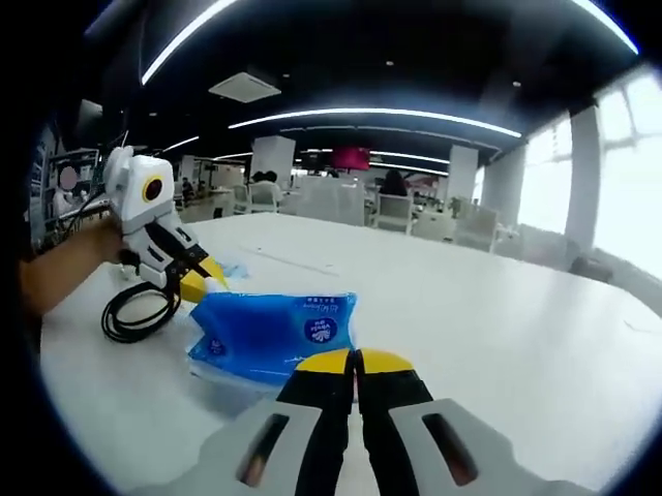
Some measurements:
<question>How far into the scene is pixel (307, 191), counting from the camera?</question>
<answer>149.8 centimeters</answer>
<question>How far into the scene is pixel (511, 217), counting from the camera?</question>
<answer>363.6 centimeters</answer>
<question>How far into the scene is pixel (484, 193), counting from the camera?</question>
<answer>517.2 centimeters</answer>
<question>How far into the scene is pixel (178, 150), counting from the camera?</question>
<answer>370.3 centimeters</answer>
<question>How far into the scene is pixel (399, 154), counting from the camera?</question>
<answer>500.6 centimeters</answer>
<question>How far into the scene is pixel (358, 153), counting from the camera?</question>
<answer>325.2 centimeters</answer>
